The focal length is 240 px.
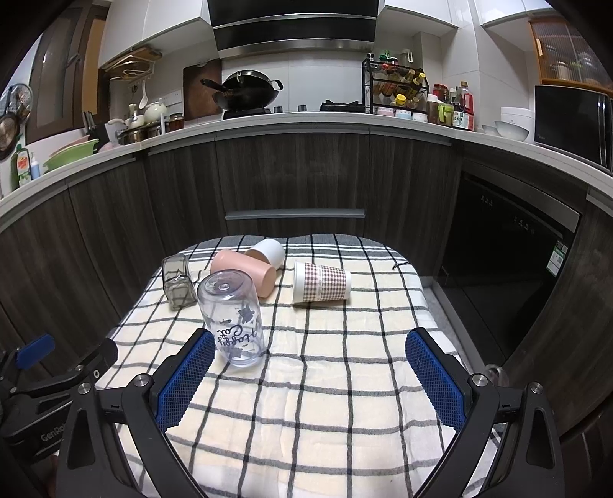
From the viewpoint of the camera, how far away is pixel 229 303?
0.767 ft

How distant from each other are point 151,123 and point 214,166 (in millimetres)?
755

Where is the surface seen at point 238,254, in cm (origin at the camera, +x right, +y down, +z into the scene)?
(-13.0, -1.5, 41.7)

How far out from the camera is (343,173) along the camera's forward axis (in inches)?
33.94

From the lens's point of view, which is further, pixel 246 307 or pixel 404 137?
pixel 404 137

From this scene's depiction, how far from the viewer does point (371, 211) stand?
3.104 feet

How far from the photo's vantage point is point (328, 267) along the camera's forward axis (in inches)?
15.52

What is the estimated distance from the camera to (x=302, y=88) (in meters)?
1.117

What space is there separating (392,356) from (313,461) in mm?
179

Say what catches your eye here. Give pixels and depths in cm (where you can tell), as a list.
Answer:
- smoky square glass [177, 282]
- checked cloth [326, 402]: 24.7 cm
- brown-checked paper cup [322, 283]: 37.4 cm
- pink cup [249, 268]
- small white cup [267, 251]: 44.2 cm

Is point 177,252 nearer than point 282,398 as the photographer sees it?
No

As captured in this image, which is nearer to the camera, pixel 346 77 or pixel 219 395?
pixel 219 395

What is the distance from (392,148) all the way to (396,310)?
69.1 centimetres

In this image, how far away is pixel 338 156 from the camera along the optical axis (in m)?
0.828

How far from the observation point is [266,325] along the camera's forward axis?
36.1 centimetres

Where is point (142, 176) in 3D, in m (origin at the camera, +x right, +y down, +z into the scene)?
(-0.763, -0.396, 0.819)

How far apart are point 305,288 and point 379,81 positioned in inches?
47.02

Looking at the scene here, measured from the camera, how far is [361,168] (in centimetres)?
84.8
